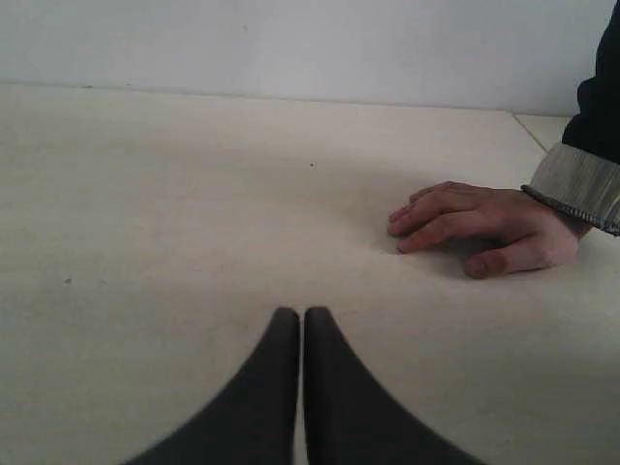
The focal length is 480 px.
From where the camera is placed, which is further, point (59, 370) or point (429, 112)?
point (429, 112)

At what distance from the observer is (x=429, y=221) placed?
0.43 metres

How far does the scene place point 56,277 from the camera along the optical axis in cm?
35.9

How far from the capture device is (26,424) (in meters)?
0.27

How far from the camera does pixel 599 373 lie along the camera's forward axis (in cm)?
33.5

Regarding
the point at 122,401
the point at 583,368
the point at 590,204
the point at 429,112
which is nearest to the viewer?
the point at 122,401

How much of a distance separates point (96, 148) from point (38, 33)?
197 mm

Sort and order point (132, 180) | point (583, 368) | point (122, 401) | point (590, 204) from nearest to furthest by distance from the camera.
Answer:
point (122, 401) < point (583, 368) < point (590, 204) < point (132, 180)

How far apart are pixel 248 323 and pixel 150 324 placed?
2.63 inches

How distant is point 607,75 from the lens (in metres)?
0.38

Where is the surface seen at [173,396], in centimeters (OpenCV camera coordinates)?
(-8.1, 11.1, 28.9)

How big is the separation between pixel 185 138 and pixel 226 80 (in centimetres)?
13.6

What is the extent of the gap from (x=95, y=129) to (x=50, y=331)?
0.30m

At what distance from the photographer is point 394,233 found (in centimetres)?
43.3

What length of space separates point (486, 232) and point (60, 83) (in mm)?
558

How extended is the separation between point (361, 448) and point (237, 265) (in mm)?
331

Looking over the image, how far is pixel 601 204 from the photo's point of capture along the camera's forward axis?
39.8cm

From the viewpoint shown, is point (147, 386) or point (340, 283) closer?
point (147, 386)

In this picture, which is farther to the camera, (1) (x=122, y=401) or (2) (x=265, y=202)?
(2) (x=265, y=202)

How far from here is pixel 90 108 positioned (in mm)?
594

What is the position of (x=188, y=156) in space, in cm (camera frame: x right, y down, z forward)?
(-13.1, -6.0, 52.2)

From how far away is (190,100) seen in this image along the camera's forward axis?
0.64 meters

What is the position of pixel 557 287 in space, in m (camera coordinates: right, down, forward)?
(0.208, 0.063, 0.403)
